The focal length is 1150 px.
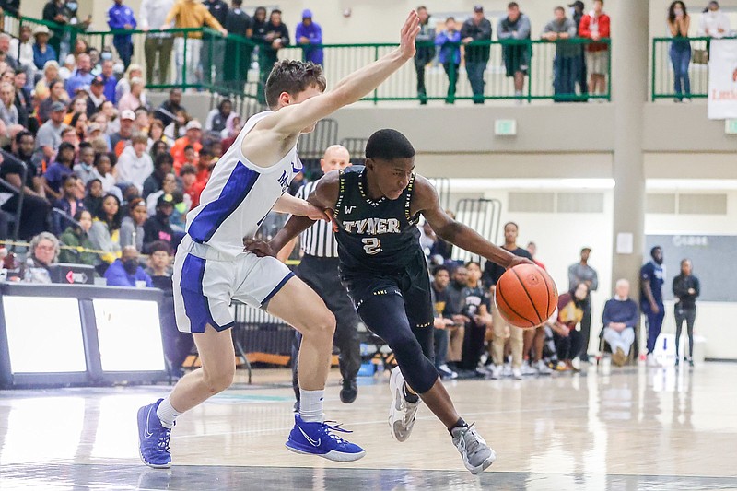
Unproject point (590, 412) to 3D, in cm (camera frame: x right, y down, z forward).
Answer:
(188, 141, 979)

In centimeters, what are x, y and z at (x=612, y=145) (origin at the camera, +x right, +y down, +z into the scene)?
(461, -190, 2184)

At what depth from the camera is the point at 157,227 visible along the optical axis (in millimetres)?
14047

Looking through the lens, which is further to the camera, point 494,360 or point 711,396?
point 494,360

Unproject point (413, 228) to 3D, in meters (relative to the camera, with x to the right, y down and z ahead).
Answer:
(0.24, -0.09, 6.21)

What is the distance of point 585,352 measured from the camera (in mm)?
18938

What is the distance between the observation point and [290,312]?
553 centimetres

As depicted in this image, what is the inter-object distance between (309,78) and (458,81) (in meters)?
19.2

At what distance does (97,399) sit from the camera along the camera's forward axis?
9.93 m

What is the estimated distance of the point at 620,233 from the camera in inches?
859

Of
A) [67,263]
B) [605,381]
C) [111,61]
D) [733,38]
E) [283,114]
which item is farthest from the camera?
[733,38]

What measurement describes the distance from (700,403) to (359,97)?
7.49 m

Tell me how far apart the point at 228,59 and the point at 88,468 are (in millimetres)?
15856

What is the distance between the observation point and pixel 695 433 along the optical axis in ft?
26.1

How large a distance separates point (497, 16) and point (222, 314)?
21380mm

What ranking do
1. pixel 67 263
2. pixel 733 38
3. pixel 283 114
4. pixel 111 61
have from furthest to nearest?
pixel 733 38, pixel 111 61, pixel 67 263, pixel 283 114

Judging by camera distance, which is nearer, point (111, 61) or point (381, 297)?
point (381, 297)

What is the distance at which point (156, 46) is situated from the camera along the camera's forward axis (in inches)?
792

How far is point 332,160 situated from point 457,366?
8.21m

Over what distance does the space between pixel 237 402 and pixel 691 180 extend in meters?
14.6

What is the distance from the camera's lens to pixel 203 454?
6.25 m

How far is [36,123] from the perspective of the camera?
49.6 feet
